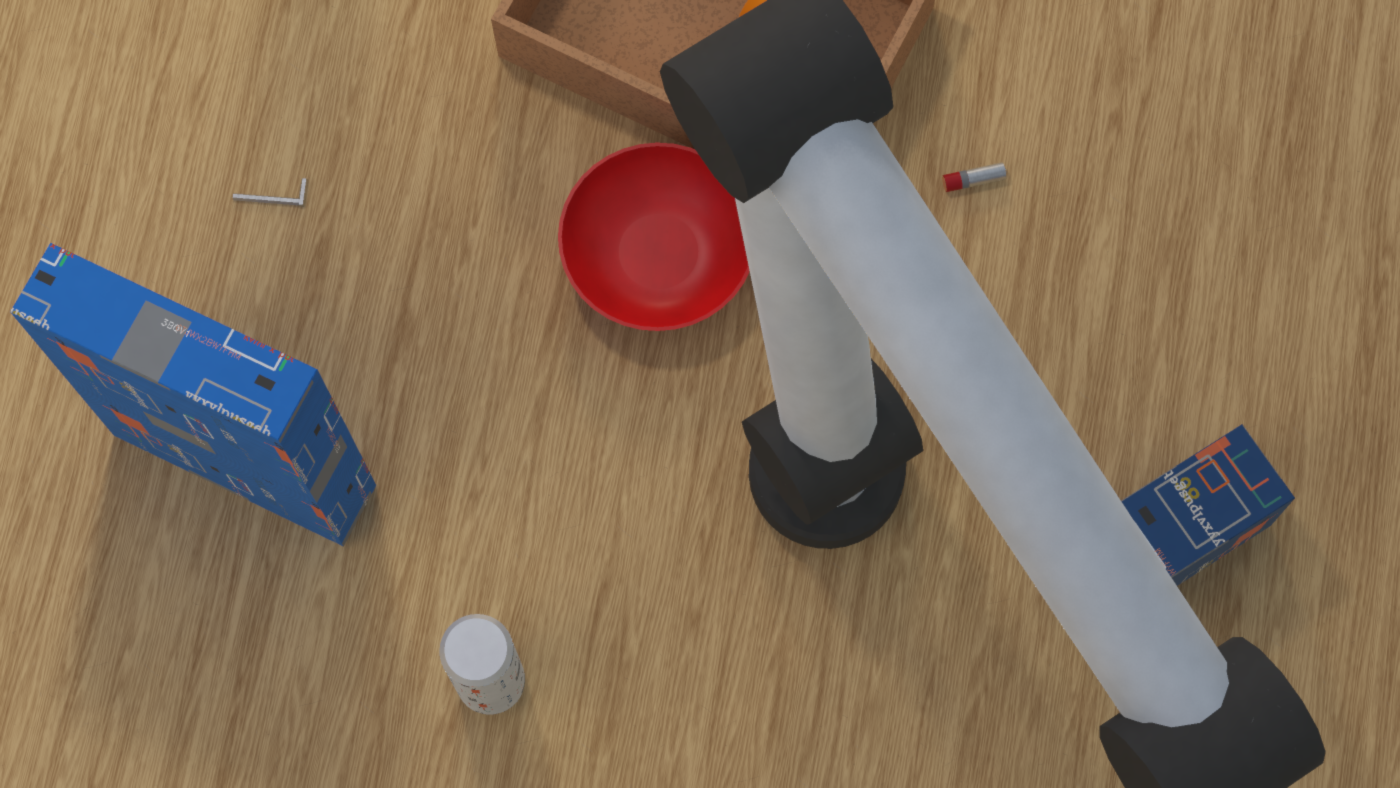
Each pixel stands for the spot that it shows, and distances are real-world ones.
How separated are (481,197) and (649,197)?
0.14 metres

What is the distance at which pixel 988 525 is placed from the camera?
2.07 meters

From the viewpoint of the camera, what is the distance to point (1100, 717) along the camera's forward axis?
6.647 feet

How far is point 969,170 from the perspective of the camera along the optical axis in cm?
213.5

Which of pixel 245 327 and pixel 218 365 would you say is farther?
pixel 245 327

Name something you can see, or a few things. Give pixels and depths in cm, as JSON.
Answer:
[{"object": "bowl", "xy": [652, 238], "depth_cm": 213.0}, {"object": "hex key", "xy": [277, 199], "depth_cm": 214.0}]

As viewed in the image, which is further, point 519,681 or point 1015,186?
point 1015,186

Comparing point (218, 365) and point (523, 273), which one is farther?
point (523, 273)

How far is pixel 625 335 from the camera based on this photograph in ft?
6.93

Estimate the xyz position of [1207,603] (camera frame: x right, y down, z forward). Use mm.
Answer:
(392, 162, 2050)

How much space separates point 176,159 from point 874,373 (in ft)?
2.03

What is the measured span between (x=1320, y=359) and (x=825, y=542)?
0.42 meters

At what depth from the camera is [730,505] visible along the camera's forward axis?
81.63 inches

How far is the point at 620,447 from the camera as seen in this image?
2.09 meters

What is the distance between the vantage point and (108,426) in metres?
2.06

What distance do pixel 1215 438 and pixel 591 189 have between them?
53.1 cm

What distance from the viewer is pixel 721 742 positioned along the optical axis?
2022mm

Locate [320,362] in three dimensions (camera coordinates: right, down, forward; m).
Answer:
(-0.301, -0.025, 2.107)
